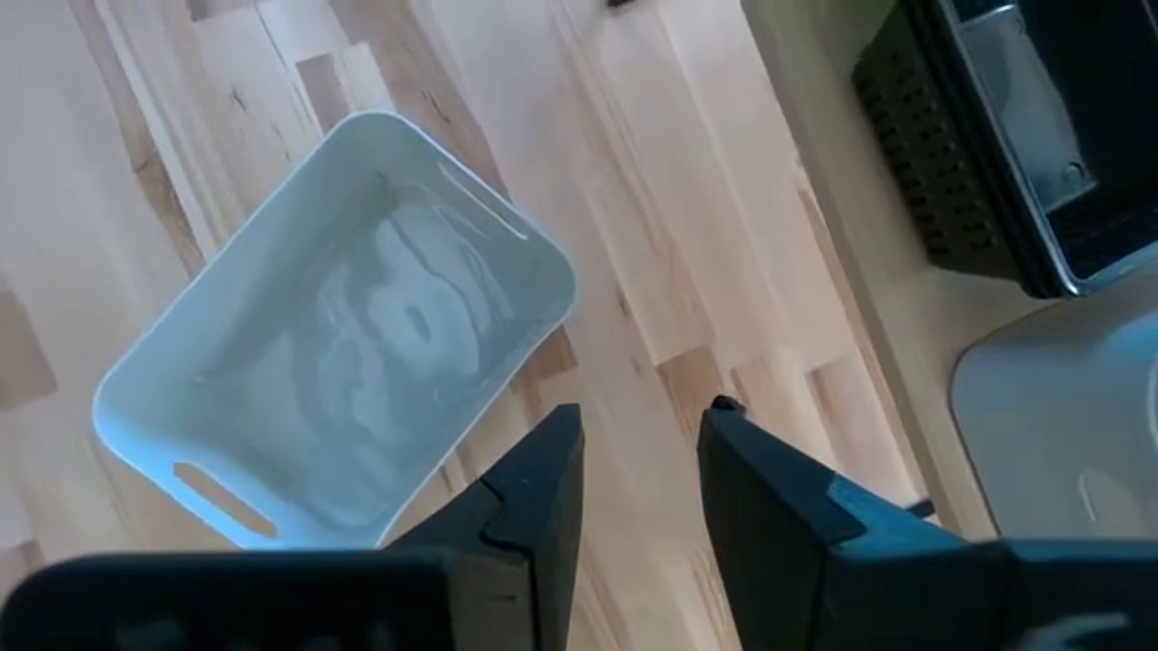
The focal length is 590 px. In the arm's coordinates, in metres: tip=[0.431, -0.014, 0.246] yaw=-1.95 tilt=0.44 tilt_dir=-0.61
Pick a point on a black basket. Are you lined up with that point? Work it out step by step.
Black basket: at (974, 234)
Where the gripper would land: (561, 387)
Error right in the picture ≈ 0.129 m
Error up in the picture ≈ 0.058 m
Picture right, in the arm's axes = (cos(yaw), sin(yaw)) = (cos(-1.95), sin(-1.95)) = (-0.370, -0.929)
Picture up, in the arm's axes = (-sin(yaw), cos(yaw)) = (0.929, -0.370)
Move = error right × picture right + error up × picture up = 0.129 × (-0.370, -0.929) + 0.058 × (0.929, -0.370) = (0.006, -0.141) m
Goal = tip + move = (0.431, -0.014) + (0.006, -0.141) = (0.437, -0.155) m
Distance to move = √(0.006² + (-0.141)²) = 0.141 m
Lined up (within 0.02 m)? 0.141 ≥ 0.02, so no
